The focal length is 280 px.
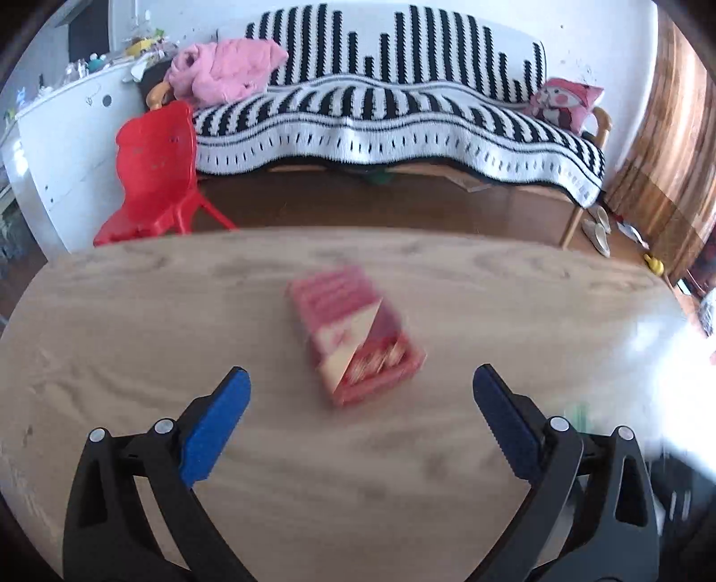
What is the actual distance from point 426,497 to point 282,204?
1.146 m

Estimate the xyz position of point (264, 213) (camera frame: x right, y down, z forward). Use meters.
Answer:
(-0.397, -0.326, 1.081)

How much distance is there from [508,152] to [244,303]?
0.788 meters

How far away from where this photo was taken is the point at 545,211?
117.4 cm

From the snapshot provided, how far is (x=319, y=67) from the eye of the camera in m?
0.878

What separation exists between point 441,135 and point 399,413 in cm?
72.4

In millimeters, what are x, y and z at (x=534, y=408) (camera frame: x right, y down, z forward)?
(57, 38, 70)

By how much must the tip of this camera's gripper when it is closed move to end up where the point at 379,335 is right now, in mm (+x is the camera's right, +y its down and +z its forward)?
(13, -8, 31)

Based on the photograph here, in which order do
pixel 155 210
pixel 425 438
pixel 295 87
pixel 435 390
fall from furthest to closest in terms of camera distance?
pixel 295 87 → pixel 155 210 → pixel 435 390 → pixel 425 438

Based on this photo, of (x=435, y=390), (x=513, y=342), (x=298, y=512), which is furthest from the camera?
(x=513, y=342)

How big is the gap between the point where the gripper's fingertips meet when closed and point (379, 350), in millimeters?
27

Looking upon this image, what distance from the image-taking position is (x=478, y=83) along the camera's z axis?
2.846ft

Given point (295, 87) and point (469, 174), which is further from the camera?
point (295, 87)

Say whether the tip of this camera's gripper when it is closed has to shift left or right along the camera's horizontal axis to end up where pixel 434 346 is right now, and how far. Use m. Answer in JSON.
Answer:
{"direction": "right", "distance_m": 0.053}

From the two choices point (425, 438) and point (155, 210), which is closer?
point (425, 438)

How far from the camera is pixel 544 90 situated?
686 mm

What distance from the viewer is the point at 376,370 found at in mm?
148

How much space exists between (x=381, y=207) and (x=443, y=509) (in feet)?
3.589

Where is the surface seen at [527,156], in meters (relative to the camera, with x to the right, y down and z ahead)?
(0.503, -0.400, 0.632)

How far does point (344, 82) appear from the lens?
0.905 meters

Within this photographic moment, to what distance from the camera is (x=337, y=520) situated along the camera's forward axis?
110 mm

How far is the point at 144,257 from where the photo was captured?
245 mm

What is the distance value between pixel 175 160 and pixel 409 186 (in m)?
0.991

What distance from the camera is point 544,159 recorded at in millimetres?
629

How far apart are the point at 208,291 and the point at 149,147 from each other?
0.806m

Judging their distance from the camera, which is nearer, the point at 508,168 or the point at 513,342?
the point at 513,342

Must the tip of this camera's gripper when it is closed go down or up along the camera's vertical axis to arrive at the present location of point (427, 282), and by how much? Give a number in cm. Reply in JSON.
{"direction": "up", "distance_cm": 4.1}
